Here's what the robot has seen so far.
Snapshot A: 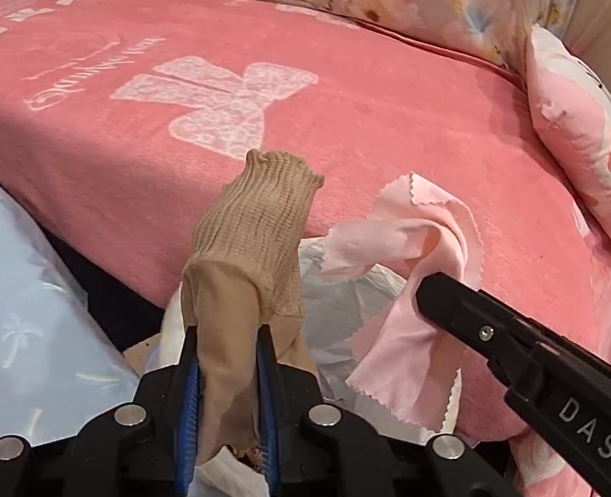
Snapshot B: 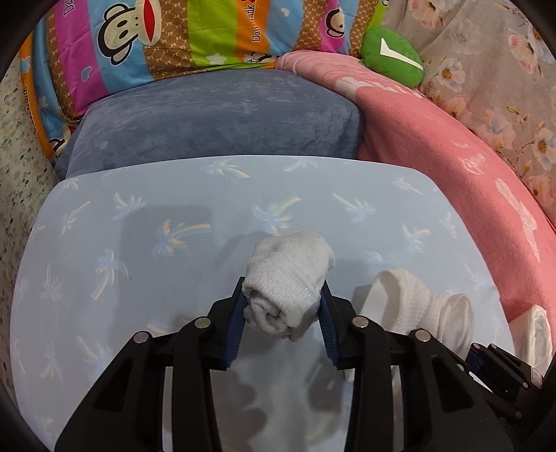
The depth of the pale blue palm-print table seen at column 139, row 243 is 16.2 cm.
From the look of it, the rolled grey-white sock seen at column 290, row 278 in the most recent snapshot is 9.6 cm from the camera.
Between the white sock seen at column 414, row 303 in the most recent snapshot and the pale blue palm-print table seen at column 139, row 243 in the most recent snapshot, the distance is 22.8 cm.
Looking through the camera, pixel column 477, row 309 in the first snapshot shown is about 12.7 cm away.
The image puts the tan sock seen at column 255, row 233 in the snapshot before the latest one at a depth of 11.3 cm.
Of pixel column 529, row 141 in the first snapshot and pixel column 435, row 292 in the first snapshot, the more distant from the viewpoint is pixel column 529, row 141 in the first snapshot.
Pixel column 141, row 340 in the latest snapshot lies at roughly 6.1 cm from the camera.
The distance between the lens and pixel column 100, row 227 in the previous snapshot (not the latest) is 47.8 cm.
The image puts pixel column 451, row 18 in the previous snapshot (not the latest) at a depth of 75.2 cm.
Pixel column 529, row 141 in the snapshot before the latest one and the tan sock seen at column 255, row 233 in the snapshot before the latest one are 66.8 cm apart.
